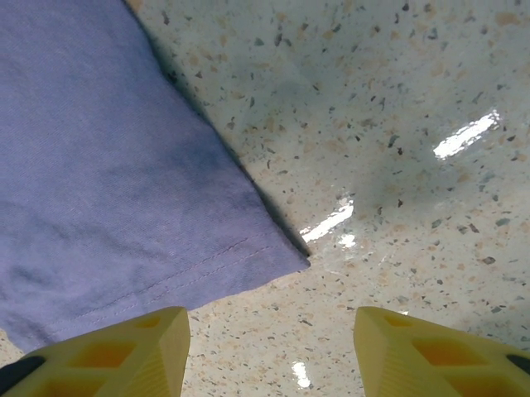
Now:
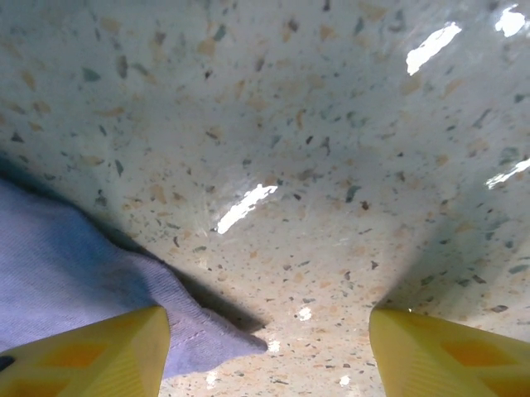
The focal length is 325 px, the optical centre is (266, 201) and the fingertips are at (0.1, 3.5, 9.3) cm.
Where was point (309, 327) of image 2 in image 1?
[342, 260]
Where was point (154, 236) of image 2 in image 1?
[255, 158]
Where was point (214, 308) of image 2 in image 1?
[280, 226]
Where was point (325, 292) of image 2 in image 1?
[361, 224]
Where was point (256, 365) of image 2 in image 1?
[291, 298]
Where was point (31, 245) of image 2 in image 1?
[172, 152]
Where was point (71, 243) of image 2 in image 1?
[201, 153]
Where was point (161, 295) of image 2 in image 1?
[244, 209]
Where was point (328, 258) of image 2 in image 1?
[368, 192]
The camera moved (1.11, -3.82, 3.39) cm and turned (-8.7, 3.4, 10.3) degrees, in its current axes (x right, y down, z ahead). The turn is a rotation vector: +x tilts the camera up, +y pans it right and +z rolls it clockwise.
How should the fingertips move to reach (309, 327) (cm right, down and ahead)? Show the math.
Match in image 1: (342, 260)
Lens distortion: small
With the camera's turn undone = (342, 260) rotated by (8.7, -3.4, -10.3) degrees = (326, 197)
Shift in y = 197 - 327 = -130 px
Pixels from centre = 197 - 201 = -4 px
Depth = (focal length × move down - pixels from centre × move ahead) / shift = (325 × (-3.82) - (-4) × 3.39) / (-130) = (-1241.5 - (-13.56)) / (-130) = -1227.94 / (-130) = 9.4 cm
Right of the camera = (x - centre x) × depth / focal length = (309 - 266) × 9.4 / 325 = 1.2 cm
Down from the camera = (y - centre y) × depth / focal length = (327 - 201) × 9.4 / 325 = 3.6 cm
Offset = (right, down, depth) - fingertips = (1.2, 3.6, 9.4) - (0.1, 3.5, 9.3) = (1.1, 0.1, 0.1) cm
Between the fingers? yes
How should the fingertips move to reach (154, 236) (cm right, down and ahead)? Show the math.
Match in image 1: (255, 158)
Lens distortion: small
With the camera's turn undone = (255, 158) rotated by (8.7, -3.4, -10.3) degrees = (223, 111)
Shift in y = 111 - 236 = -125 px
Pixels from centre = 111 - 201 = -90 px
Depth = (focal length × move down - pixels from centre × move ahead) / shift = (325 × (-3.82) - (-90) × 3.39) / (-125) = (-1241.5 - (-305.1)) / (-125) = -936.4 / (-125) = 7.5 cm
Right of the camera = (x - centre x) × depth / focal length = (154 - 266) × 7.5 / 325 = -2.6 cm
Down from the camera = (y - centre y) × depth / focal length = (236 - 201) × 7.5 / 325 = 0.8 cm
Offset = (right, down, depth) - fingertips = (-2.6, 0.8, 7.5) - (0.1, 3.5, 9.3) = (-2.7, -2.7, -1.8) cm
Between the fingers? no
